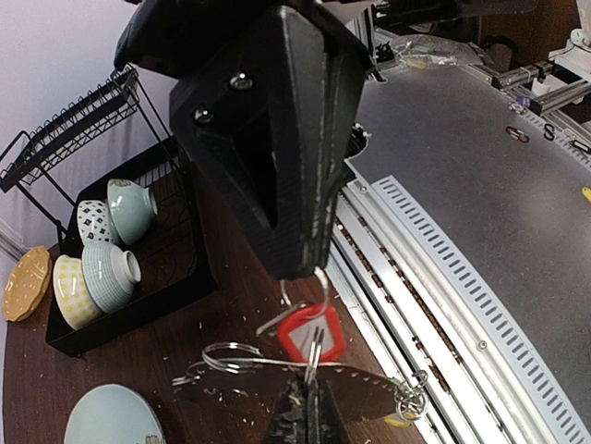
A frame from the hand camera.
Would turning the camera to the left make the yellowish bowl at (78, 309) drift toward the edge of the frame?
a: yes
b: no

b

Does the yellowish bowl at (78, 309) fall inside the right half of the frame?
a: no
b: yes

a

